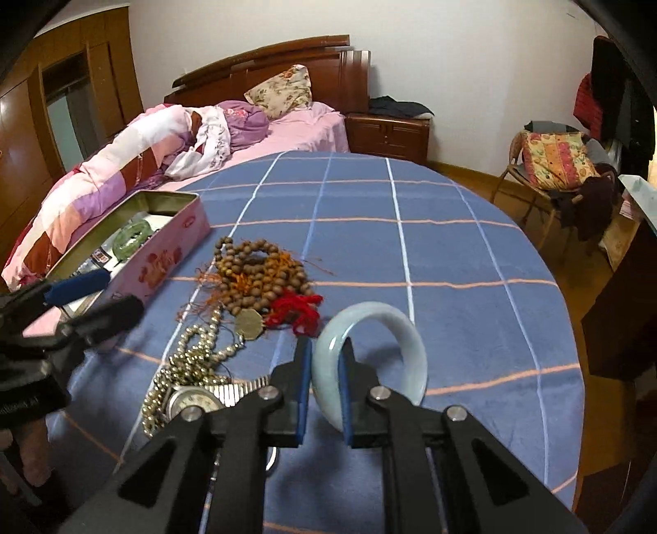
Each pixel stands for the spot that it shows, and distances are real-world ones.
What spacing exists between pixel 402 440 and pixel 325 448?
8.1cm

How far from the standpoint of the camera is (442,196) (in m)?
0.275

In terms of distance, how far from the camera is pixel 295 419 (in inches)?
2.74

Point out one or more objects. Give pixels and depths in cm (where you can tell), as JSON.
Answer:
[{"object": "tin", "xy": [164, 255], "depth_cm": 21.9}, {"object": "pale jade bangle", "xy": [394, 329]}]

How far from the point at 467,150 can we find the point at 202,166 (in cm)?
179.3

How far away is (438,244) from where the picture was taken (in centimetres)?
22.1

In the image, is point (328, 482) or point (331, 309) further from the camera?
point (331, 309)

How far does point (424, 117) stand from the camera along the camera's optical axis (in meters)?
1.259

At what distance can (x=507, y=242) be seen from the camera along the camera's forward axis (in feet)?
0.688

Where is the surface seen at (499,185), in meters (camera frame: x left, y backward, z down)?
(-0.917, -0.980, -0.490)

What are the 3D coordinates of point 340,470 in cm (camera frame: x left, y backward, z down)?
(-1.1, -10.7, 10.1)

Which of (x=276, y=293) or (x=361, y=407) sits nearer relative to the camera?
(x=361, y=407)

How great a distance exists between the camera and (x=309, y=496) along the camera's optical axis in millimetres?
97

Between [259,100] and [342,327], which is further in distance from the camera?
[259,100]

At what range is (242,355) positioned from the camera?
164 mm

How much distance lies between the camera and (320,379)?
100 millimetres

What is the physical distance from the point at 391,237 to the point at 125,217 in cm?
35.7

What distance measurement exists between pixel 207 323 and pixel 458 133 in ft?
6.596
